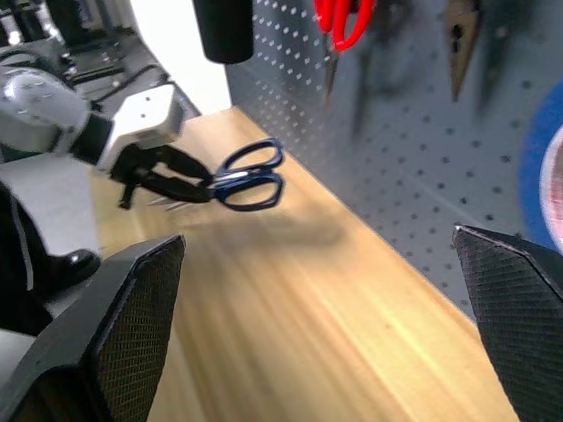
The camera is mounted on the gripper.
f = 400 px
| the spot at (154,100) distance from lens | 37.4 cm |
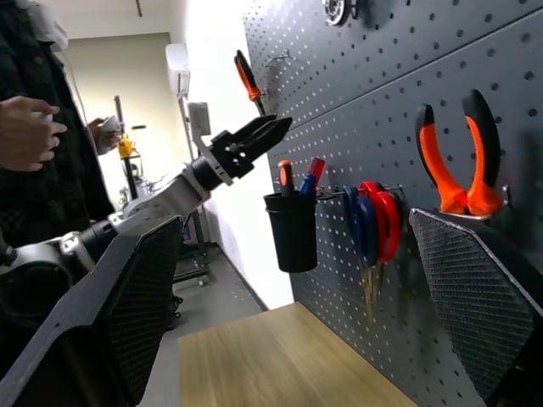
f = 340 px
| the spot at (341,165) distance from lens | 47.9 cm |
